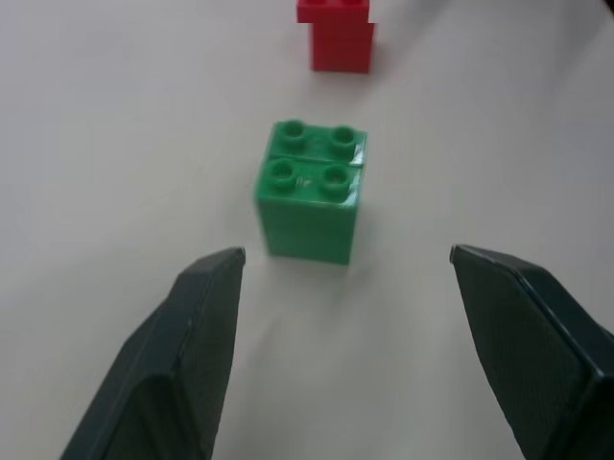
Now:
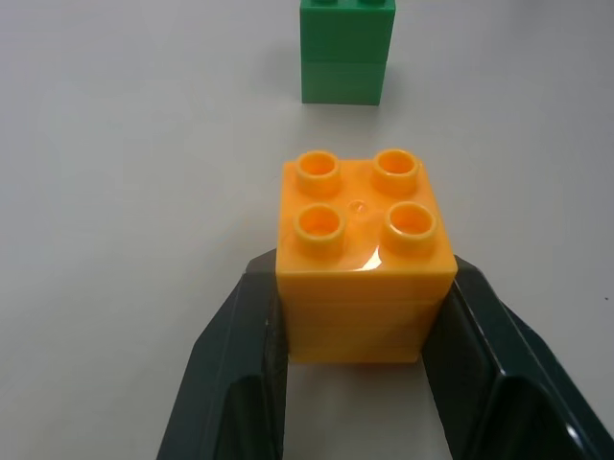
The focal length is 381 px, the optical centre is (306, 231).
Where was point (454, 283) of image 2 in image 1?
on the gripper
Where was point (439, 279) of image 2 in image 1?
moved
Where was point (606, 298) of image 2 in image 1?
out of view
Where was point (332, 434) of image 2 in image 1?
out of view
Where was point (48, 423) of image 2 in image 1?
out of view
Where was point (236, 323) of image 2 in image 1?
on the gripper
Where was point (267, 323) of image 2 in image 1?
on the gripper
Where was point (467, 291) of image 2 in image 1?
on the gripper
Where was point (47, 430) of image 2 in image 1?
out of view
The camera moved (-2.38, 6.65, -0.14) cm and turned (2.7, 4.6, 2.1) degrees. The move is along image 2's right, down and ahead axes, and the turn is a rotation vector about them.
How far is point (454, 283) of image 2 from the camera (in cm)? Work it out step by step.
Same point in image 1: it moves with the camera, so can't triangulate
Depth by eye ≈ 7.1 cm
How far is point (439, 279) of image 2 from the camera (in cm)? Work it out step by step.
Same point in image 1: it moved, so can't triangulate
Depth by eye ≈ 6.7 cm
